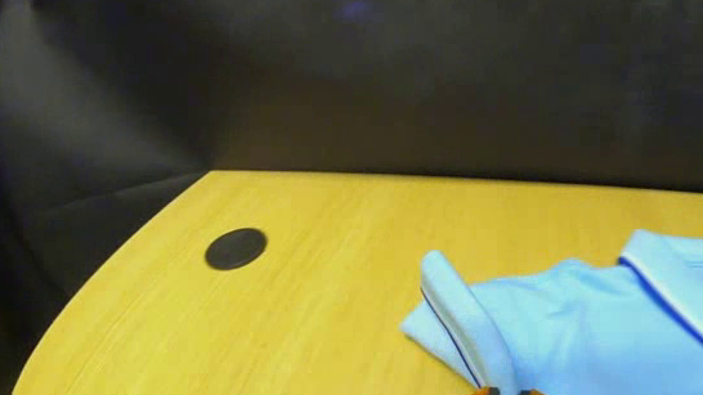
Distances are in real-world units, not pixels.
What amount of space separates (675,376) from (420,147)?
264mm

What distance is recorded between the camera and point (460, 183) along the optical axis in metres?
0.338

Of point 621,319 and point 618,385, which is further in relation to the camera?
point 621,319

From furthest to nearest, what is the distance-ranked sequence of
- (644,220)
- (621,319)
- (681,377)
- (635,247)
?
(644,220) > (635,247) > (621,319) > (681,377)

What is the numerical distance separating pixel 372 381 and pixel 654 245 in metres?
0.211

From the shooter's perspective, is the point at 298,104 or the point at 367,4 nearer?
the point at 367,4

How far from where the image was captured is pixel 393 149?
1.121ft

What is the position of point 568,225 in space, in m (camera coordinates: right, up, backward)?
(0.158, -0.023, -0.271)

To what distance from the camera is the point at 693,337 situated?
15.5 centimetres

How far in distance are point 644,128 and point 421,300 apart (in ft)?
0.748

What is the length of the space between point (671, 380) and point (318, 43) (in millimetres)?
344

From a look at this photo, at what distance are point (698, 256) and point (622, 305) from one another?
0.277ft

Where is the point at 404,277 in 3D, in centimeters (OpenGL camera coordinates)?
(3.3, -5.7, -25.6)

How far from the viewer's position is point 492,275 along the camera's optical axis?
0.242m

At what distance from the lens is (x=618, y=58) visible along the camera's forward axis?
0.768 feet

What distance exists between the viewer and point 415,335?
204 millimetres

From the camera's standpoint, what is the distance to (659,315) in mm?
178

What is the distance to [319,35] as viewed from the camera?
0.981ft

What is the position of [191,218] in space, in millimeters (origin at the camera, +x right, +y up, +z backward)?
(-148, -17, -353)

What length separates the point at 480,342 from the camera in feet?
0.464

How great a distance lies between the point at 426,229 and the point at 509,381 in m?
0.175

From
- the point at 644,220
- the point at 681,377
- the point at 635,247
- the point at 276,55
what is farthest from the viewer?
the point at 276,55
